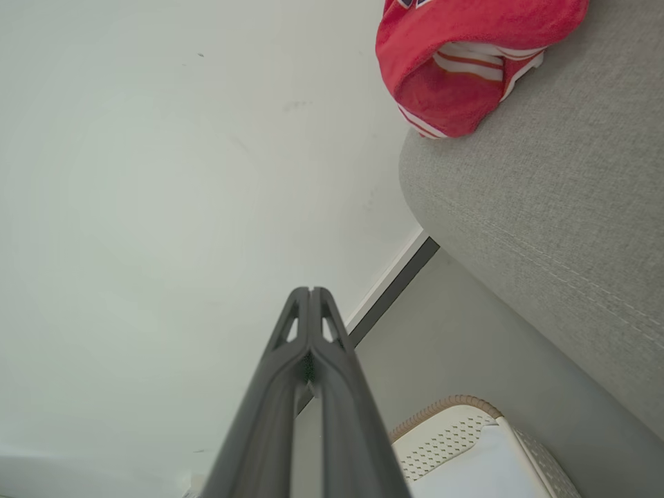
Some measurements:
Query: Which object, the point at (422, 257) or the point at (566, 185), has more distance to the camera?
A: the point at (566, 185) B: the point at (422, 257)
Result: B
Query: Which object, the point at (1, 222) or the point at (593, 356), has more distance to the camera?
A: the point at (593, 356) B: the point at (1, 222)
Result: B
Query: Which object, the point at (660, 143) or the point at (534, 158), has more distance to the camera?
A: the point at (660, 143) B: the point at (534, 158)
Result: B
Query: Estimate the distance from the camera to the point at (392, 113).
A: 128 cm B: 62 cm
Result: B
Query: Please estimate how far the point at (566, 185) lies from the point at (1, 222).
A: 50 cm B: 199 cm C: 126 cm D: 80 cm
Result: D
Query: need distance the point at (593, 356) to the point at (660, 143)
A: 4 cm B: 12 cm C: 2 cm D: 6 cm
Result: B
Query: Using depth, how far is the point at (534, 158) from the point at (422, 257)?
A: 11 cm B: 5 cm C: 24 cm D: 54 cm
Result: D
